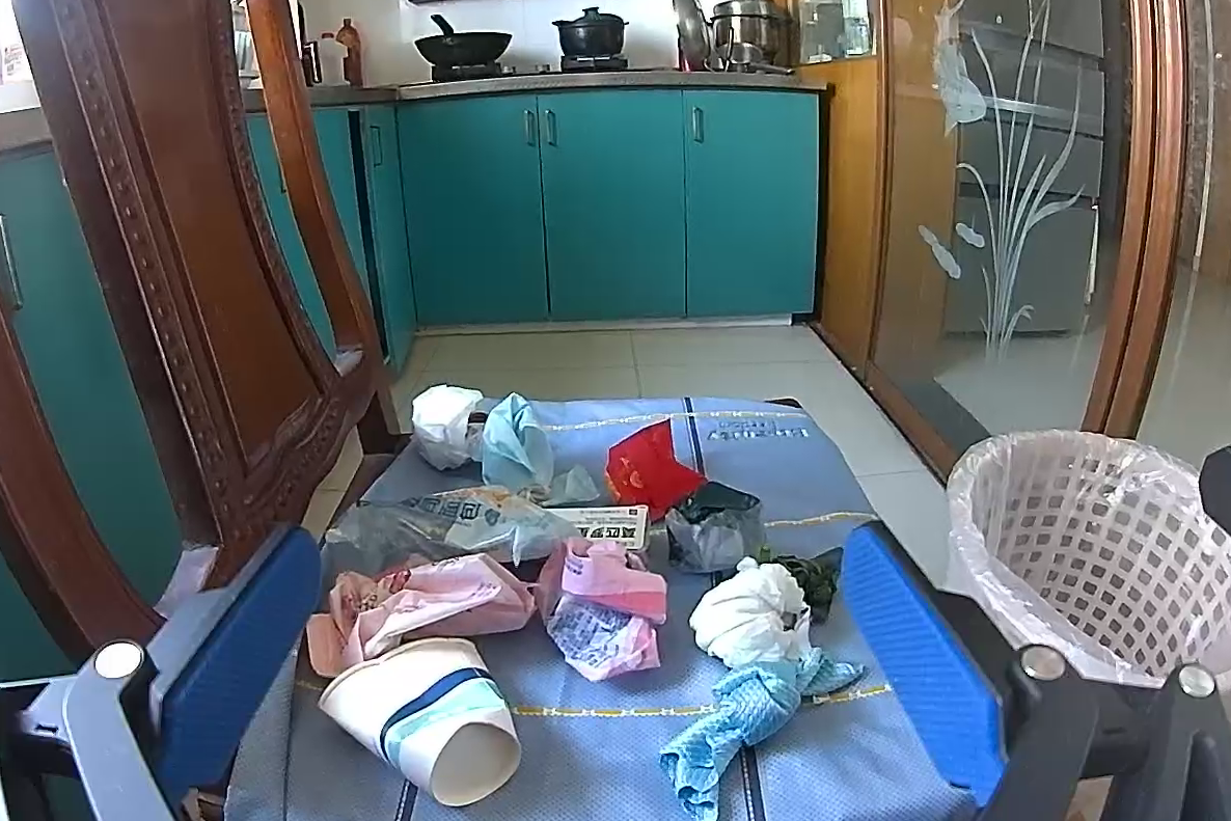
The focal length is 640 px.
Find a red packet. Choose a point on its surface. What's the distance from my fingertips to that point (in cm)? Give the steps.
Where the fingertips would meet: pixel (578, 513), depth ≈ 13.1 cm
Red packet: pixel (641, 470), depth ≈ 45.5 cm
Ahead = object depth - fingertip depth = 45.5 - 13.1 = 32.4 cm
Right of the fingertips ≈ 4.6 cm
Down from the fingertips ≈ 5.5 cm
Straight-line distance = √(ahead² + right² + down²) = √(32.4² + 4.6² + 5.5²) = 33.2 cm
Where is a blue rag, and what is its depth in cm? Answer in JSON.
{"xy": [757, 700], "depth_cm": 25.0}
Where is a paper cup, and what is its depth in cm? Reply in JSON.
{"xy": [428, 709], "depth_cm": 26.0}
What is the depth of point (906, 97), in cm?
122.3
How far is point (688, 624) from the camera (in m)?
0.346
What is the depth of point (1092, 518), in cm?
38.7
